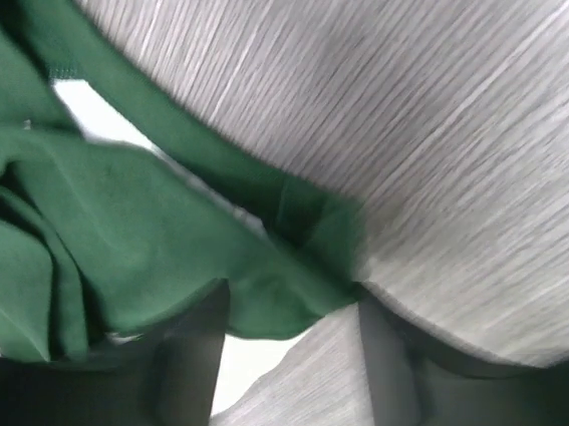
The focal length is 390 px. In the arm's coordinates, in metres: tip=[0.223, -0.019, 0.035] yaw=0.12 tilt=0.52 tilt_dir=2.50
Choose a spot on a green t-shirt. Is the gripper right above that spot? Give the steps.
Green t-shirt: at (97, 243)
Where the gripper would land: (303, 270)
Error right in the image ≈ -0.109 m
Error up in the image ≈ -0.010 m (measured parallel to the ground, though from here the point appears above the landing spot)
Image right, in the arm's axes = (cos(yaw), sin(yaw)) = (cos(0.12), sin(0.12)) = (0.993, 0.120)
Image up, in the arm's axes = (-sin(yaw), cos(yaw)) = (-0.120, 0.993)
Move = error right × image right + error up × image up = -0.109 × (0.993, 0.120) + (-0.010) × (-0.120, 0.993) = (-0.107, -0.023) m
Goal = tip + move = (0.223, -0.019) + (-0.107, -0.023) = (0.116, -0.042) m
Distance to move = √((-0.107)² + (-0.023)²) = 0.109 m
Lined up (within 0.02 m)? 0.109 ≥ 0.02, so no
